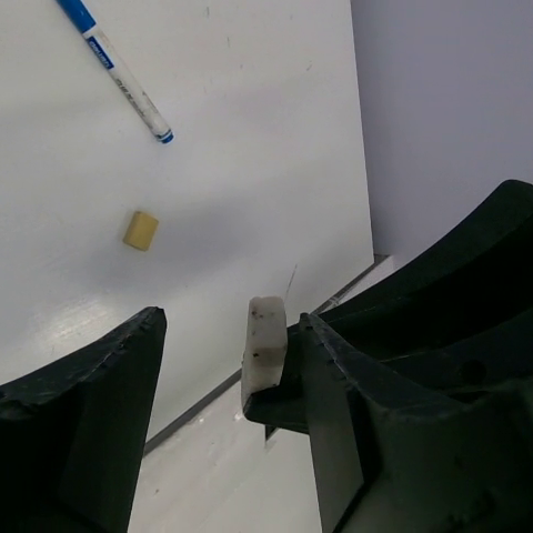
To get my fingers lined up with the blue cap @ 82,19, which way and how far do I move sideways? Use mm. Positive means left.
127
